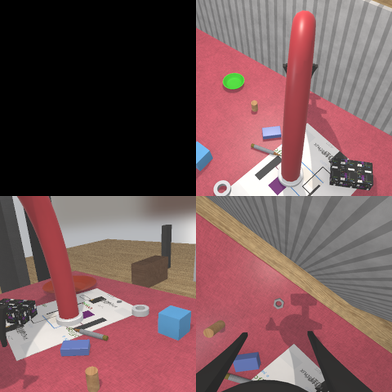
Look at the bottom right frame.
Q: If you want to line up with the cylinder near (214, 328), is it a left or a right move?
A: left
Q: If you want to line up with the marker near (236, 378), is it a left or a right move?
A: left
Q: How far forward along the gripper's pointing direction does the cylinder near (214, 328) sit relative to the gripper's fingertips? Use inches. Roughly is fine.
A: 4 inches
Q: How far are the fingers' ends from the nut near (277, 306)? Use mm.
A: 127 millimeters
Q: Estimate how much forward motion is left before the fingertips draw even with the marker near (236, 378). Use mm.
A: 118 millimeters
